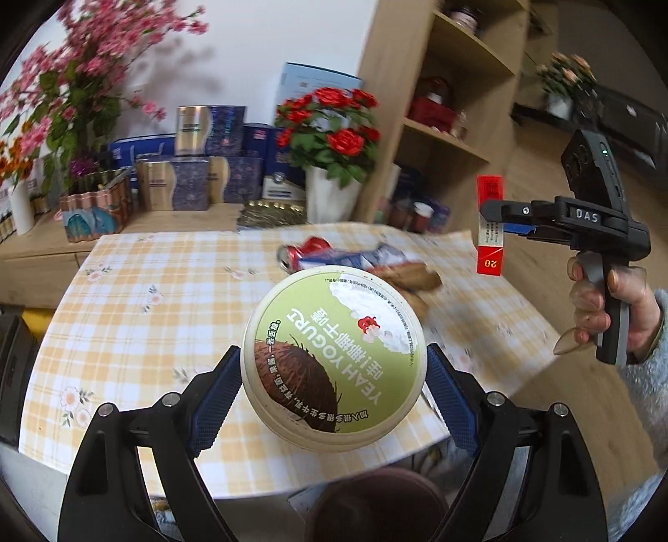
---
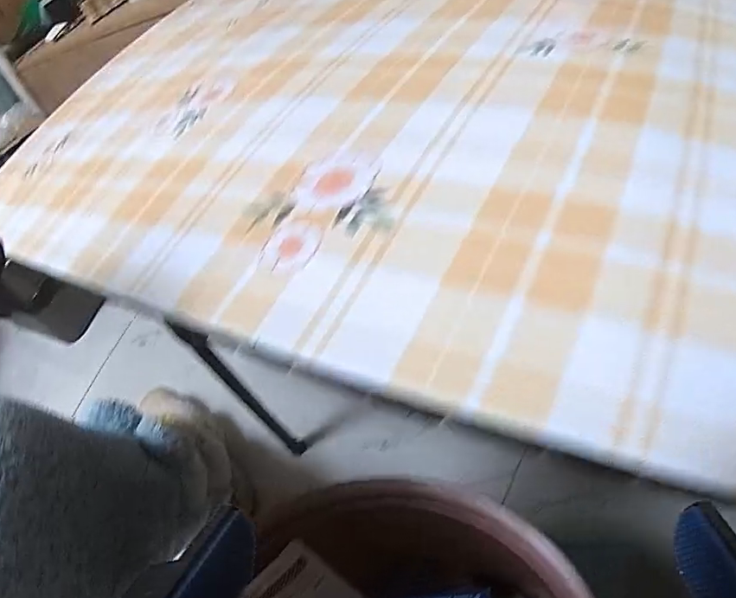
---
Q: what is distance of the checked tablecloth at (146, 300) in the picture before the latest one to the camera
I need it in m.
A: 0.353
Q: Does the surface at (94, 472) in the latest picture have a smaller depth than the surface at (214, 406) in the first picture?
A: no
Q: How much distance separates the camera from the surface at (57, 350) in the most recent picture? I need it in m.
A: 1.067
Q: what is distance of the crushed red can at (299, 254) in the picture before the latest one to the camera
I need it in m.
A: 0.465
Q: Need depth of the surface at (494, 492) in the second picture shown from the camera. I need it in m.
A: 0.603
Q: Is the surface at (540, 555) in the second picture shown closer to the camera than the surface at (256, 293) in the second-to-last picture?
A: yes
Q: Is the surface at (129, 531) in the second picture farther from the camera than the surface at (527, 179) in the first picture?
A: no
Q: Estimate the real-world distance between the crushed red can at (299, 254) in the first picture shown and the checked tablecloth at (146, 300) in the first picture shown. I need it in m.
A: 0.289
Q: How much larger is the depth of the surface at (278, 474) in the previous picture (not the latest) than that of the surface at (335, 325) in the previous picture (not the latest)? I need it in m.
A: 0.110
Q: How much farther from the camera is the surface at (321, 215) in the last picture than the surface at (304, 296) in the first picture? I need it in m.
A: 0.111
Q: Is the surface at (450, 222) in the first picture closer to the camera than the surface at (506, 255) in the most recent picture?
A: no
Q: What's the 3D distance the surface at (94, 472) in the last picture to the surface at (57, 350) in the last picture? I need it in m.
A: 0.872
